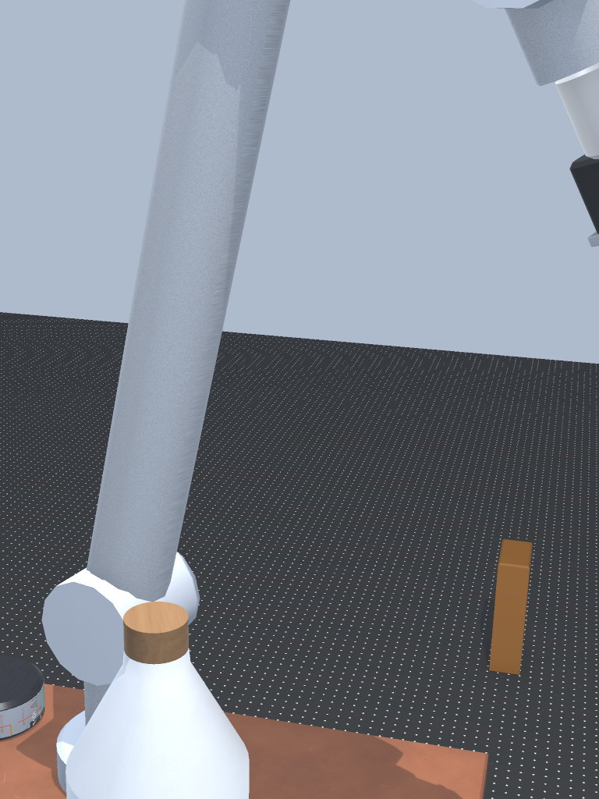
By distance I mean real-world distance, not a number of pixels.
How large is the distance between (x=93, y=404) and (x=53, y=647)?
3.591m

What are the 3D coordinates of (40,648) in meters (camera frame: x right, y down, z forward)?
(-0.601, 0.577, 2.749)

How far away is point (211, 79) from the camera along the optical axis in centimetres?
70.4

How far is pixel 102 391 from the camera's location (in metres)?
4.572

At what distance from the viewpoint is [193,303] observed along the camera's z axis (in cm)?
76.4

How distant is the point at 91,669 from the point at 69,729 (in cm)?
9.8

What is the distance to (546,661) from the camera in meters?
2.750

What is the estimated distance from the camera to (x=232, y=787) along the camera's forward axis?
55.3 cm

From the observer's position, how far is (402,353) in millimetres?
5168

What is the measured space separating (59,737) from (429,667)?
188.0 centimetres

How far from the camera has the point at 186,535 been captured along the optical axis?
10.995 ft

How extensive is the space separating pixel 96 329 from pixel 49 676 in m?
2.964

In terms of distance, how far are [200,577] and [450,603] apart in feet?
2.134

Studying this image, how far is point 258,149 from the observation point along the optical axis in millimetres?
750

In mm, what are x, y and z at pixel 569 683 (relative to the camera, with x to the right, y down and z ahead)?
(606, 637, 2659)

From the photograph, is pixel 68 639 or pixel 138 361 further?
pixel 68 639

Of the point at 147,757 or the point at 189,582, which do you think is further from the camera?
the point at 189,582

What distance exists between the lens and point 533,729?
248.5cm

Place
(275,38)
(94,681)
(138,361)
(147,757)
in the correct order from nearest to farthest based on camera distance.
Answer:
(147,757) → (275,38) → (138,361) → (94,681)

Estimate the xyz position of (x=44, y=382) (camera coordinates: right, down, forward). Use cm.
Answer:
(-99.9, -6.6, 465.7)

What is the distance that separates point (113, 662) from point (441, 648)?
203.2cm

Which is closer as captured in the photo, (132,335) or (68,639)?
(132,335)

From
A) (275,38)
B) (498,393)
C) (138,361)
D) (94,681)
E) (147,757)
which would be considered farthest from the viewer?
(498,393)
